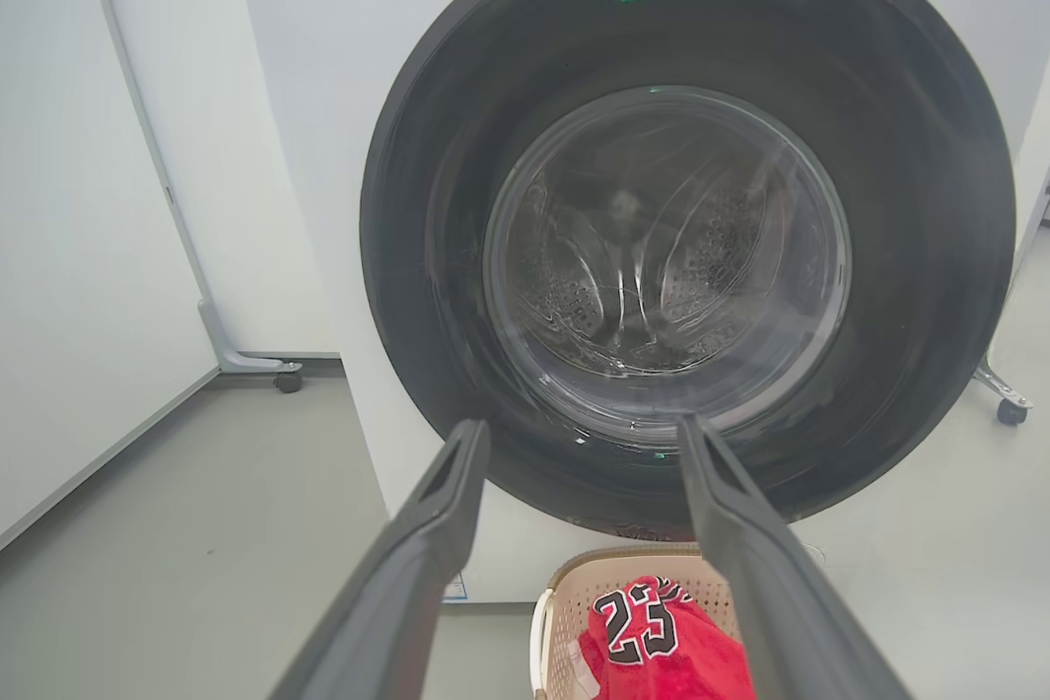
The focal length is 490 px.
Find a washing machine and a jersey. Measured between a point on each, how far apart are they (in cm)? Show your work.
Washing machine: pixel (657, 200), depth ~ 41.1 cm
Jersey: pixel (665, 662), depth ~ 40.3 cm
Difference across the image ~ 38.6 cm
Depth difference = 41.1 - 40.3 = 0.8 cm
Straight-line distance = sqrt(difference across the image**2 + depth difference**2) = sqrt(38.6**2 + 0.8**2) = 38.6 cm
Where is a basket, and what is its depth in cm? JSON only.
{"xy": [599, 570], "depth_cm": 52.4}
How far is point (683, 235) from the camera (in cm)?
42.7
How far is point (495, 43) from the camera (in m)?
0.301
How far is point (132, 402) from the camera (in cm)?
75.4
